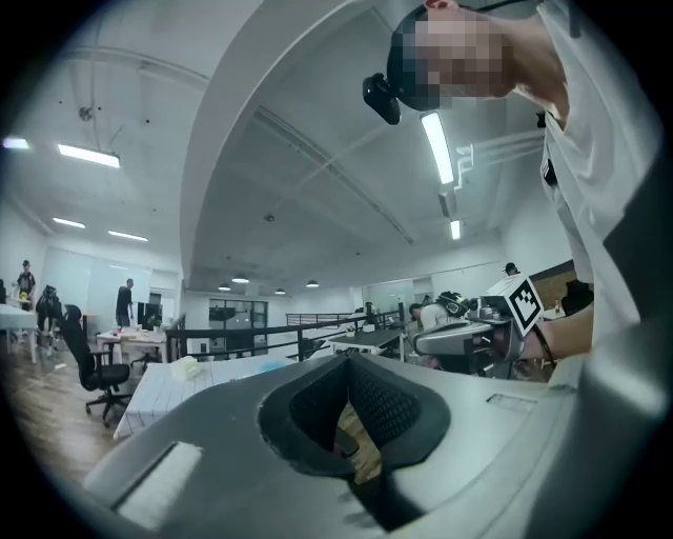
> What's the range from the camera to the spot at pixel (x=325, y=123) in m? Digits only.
1.6
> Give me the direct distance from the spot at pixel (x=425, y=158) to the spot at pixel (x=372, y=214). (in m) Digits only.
1.8
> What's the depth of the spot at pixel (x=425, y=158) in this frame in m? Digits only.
2.1
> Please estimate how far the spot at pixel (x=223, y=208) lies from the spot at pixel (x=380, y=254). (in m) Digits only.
5.2
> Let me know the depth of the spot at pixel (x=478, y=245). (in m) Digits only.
4.1
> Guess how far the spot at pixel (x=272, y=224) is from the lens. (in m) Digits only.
4.0
